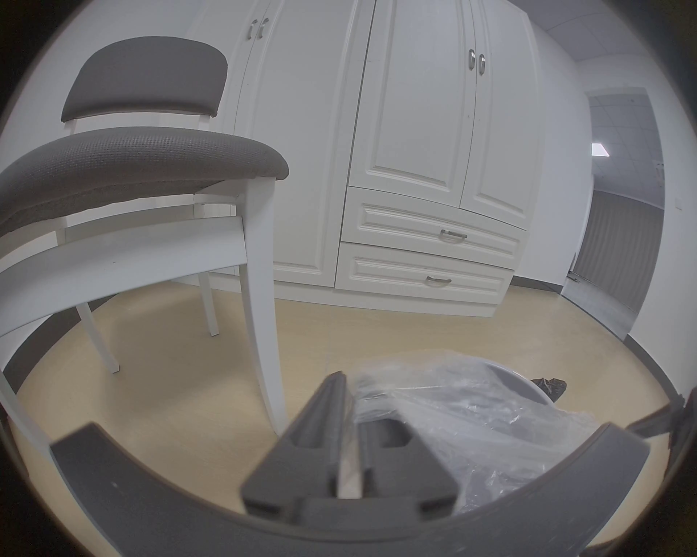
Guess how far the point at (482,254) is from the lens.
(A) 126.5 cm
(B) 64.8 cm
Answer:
B
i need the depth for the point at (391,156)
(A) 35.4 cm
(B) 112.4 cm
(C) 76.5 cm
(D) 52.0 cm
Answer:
D
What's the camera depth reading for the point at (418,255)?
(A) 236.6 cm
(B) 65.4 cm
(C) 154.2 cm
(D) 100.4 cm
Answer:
B
